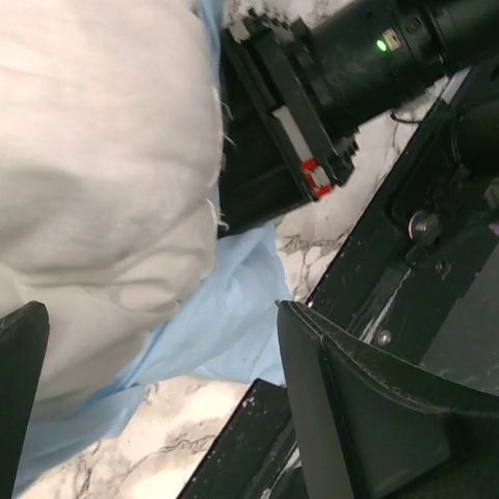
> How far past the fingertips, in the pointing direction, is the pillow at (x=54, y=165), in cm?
2
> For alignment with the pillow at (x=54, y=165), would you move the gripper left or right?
left
